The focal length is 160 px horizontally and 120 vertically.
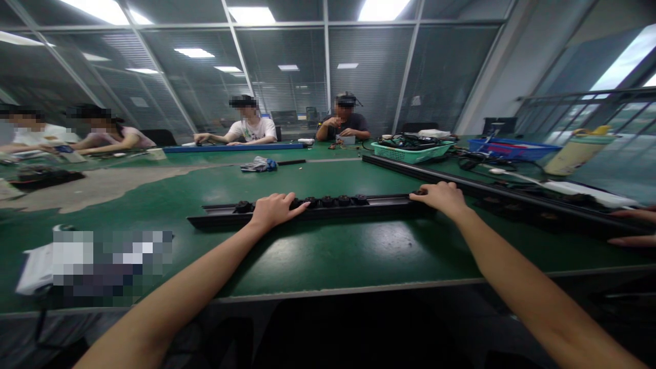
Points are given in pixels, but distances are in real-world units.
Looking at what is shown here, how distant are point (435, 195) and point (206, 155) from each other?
1.571m

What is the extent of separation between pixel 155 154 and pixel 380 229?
4.956 ft

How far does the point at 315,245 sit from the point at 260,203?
0.174 m

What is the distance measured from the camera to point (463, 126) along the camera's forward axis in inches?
105.83

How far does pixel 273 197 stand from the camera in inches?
14.79

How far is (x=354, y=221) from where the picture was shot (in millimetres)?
395

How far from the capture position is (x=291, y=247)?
0.336 meters

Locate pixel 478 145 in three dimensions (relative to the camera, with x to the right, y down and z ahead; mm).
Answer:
(889, -359, 962)

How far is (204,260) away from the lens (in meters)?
0.243

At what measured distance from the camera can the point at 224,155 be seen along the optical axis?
1.294 meters

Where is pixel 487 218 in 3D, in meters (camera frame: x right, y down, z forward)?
(0.414, 0.098, 0.421)

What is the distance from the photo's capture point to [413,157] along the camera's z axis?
2.576 feet

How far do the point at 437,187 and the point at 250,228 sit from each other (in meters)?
0.419

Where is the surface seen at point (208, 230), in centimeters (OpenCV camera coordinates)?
(-31.3, 13.7, 40.8)

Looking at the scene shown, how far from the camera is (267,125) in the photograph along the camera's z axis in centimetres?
164.4

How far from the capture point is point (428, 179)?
2.039ft
